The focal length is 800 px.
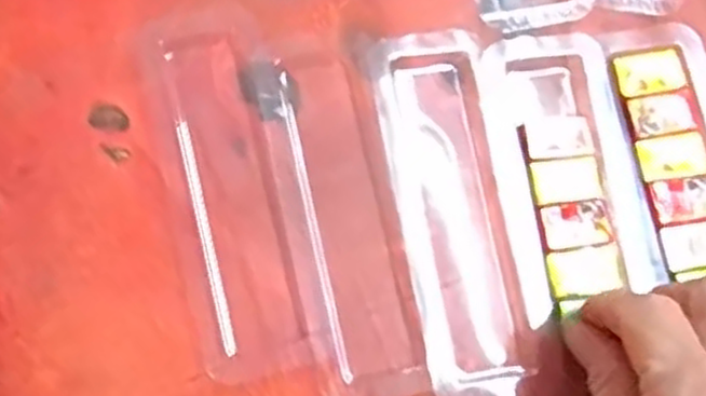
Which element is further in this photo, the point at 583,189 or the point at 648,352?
the point at 583,189

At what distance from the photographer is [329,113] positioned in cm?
30.4

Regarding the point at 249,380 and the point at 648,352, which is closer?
the point at 648,352

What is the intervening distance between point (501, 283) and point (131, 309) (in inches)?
5.27

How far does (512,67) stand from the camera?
1.006 ft

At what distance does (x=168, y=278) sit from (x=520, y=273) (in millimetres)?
127

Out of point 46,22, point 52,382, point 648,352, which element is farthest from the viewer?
point 46,22

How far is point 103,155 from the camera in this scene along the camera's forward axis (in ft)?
0.972

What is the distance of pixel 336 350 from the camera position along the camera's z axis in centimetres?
28.3

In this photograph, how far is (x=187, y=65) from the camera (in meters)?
0.302

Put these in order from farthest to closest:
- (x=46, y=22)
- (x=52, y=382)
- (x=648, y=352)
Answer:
(x=46, y=22) → (x=52, y=382) → (x=648, y=352)

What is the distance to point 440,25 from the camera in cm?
30.8

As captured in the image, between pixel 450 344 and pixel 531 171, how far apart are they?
0.071 meters

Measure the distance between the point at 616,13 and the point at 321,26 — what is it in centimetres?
11.5

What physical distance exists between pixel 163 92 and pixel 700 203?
0.204 meters

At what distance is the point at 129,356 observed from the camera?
11.07 inches

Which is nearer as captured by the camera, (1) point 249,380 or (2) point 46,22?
(1) point 249,380

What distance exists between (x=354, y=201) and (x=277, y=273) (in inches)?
1.56

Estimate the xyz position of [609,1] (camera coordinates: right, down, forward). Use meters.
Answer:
(0.100, -0.077, 0.313)

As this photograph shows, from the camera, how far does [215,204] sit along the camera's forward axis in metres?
0.294

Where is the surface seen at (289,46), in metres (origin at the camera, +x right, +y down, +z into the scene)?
(-0.024, -0.058, 0.307)

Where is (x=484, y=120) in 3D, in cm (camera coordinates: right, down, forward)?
(4.9, -2.9, 30.2)

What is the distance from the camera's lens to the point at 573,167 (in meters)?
0.299
